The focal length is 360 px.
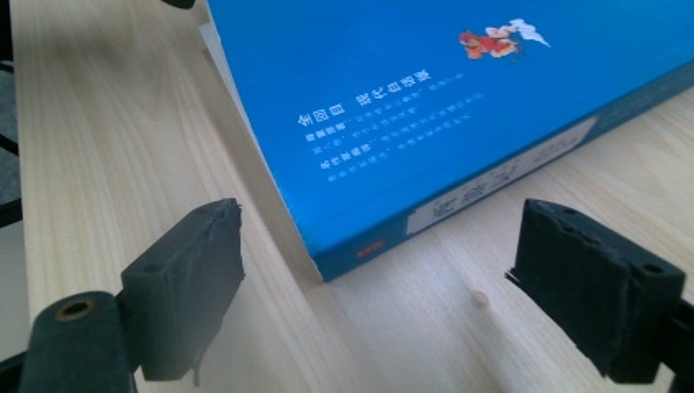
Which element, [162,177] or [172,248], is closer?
[172,248]

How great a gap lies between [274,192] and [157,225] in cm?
5.3

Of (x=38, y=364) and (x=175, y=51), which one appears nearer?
(x=38, y=364)

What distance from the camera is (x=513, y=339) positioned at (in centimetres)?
11.9

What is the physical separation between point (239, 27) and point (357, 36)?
2.06 inches

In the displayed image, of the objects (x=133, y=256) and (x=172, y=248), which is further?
(x=133, y=256)

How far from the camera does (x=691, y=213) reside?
0.14 meters

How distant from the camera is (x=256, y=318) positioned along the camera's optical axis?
0.13 meters

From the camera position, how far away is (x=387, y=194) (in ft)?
0.39

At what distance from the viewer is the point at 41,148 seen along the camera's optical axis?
189 mm

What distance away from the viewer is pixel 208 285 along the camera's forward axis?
75 millimetres

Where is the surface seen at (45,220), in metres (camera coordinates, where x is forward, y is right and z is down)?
(0.164, -0.140, 0.011)

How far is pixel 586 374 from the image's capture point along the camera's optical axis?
112 mm

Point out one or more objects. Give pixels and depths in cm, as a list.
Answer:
- book [457,107]: 13.4 cm

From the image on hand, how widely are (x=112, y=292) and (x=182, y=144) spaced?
0.08 metres

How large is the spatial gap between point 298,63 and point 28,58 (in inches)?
8.36

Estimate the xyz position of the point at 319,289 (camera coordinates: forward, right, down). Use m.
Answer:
(0.136, -0.010, 0.035)

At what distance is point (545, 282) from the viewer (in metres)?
0.08
